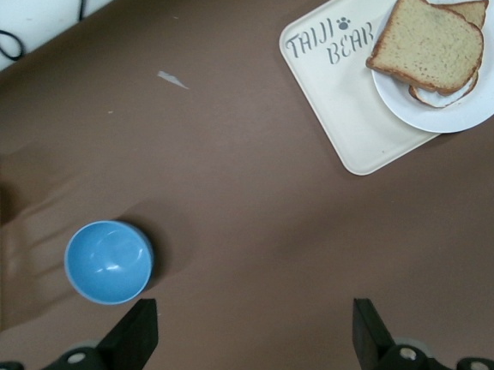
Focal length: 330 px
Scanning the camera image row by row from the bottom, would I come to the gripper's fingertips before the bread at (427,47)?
Yes.

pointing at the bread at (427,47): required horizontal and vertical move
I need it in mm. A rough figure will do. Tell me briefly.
Just 221 mm right and 222 mm up.

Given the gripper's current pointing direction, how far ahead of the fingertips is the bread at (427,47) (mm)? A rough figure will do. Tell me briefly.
Approx. 320 mm.

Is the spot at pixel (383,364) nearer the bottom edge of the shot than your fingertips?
Yes.

